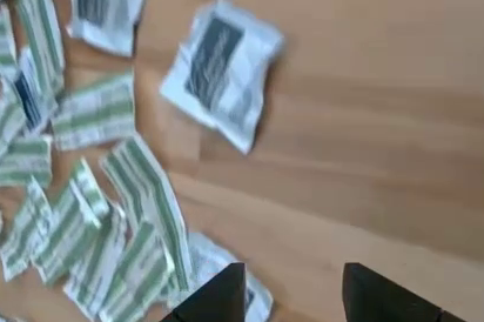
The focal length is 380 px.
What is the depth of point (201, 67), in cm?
17.1
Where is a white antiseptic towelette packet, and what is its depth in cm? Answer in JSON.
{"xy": [213, 84], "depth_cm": 16.8}
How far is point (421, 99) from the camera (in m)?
0.127
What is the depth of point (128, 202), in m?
0.210
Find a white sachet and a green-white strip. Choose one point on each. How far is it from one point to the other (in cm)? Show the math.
White sachet: pixel (103, 18), depth ≈ 19.9 cm
Green-white strip: pixel (95, 118), depth ≈ 21.6 cm
Difference in the image plane ≈ 5.0 cm
Depth difference = 21.6 − 19.9 = 1.7 cm
Total distance = √(difference in the image plane² + depth difference²) = √(5.0² + 1.7²) = 5.3 cm
